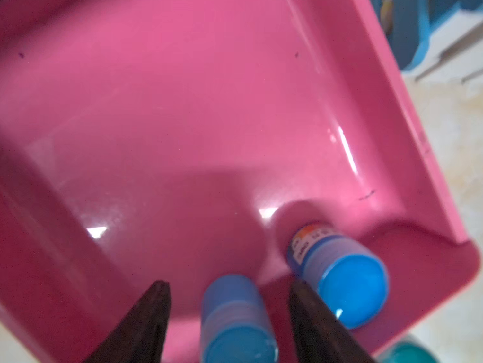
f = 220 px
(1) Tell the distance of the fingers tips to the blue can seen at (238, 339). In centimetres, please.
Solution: ~1.6 centimetres
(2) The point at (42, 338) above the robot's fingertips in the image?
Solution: no
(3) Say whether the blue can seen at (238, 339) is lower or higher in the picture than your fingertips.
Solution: lower
